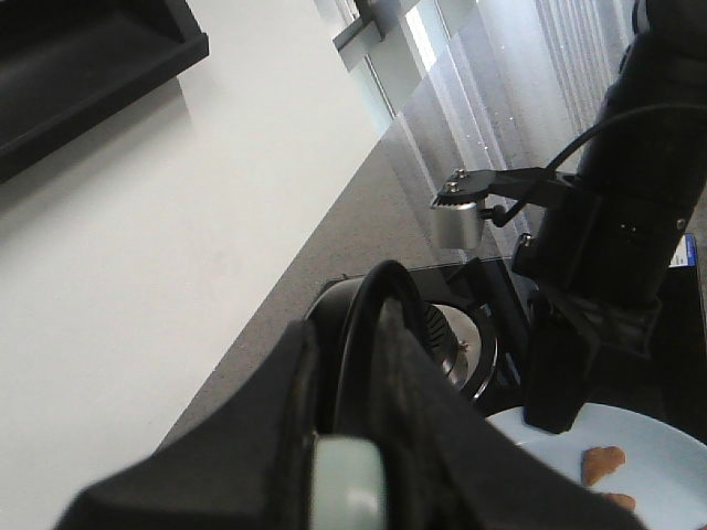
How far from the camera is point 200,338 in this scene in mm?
652

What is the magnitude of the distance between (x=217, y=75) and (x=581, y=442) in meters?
0.620

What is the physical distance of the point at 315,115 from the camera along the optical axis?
3.004 ft

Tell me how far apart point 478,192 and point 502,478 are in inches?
8.45

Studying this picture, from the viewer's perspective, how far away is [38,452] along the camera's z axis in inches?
19.04

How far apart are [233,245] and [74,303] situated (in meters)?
0.226

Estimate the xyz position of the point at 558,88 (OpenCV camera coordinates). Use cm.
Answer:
(36.2, -26.9, 96.8)

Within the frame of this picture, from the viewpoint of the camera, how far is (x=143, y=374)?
0.581 meters

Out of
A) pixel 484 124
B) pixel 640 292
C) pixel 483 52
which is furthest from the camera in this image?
pixel 483 52

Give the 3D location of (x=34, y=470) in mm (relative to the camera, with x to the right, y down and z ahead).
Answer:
(-281, 202, 479)

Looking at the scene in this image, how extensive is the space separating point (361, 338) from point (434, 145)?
0.875 m

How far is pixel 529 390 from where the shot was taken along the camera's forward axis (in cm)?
30.7

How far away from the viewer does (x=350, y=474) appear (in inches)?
3.45

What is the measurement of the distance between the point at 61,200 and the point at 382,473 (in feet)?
1.755

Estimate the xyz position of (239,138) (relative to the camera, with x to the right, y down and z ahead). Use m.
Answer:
(-0.161, -0.142, 0.756)

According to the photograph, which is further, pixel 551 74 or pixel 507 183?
pixel 551 74

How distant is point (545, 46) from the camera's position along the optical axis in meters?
1.144

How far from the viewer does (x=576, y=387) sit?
29.8cm

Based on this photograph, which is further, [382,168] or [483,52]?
[483,52]

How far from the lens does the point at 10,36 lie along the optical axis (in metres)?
0.487

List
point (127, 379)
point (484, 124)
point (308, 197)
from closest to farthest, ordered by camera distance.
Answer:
point (127, 379)
point (308, 197)
point (484, 124)

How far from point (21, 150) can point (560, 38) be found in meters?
0.978

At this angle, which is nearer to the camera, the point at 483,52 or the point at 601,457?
the point at 601,457
